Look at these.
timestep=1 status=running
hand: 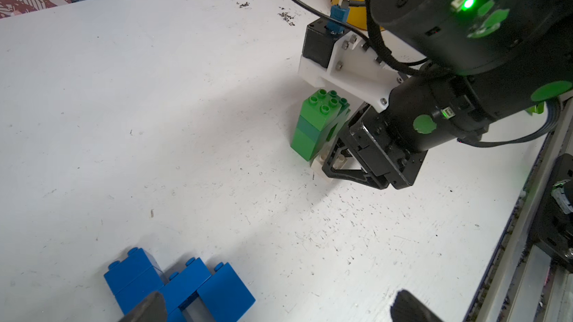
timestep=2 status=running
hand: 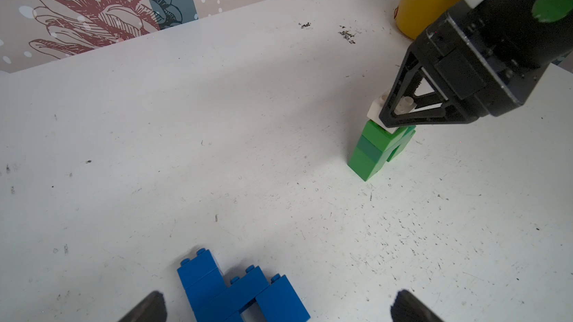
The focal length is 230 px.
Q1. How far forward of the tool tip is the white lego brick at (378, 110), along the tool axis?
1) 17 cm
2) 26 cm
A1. 1

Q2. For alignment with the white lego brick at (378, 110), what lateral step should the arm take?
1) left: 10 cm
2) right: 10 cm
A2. 2

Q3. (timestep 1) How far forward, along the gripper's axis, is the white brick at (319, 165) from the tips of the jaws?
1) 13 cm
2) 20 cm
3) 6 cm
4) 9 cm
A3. 2

